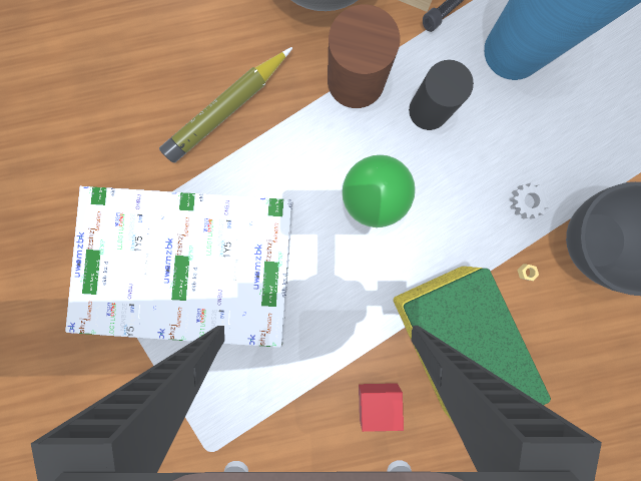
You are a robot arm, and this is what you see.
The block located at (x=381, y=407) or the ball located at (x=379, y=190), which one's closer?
The ball.

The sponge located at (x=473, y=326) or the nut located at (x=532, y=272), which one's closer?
The sponge.

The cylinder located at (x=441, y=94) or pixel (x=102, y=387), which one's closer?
The cylinder located at (x=441, y=94).

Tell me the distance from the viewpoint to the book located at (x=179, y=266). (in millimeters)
252 mm.

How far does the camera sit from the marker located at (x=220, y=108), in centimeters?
25.5 cm.

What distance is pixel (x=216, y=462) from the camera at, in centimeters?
25.8 cm.

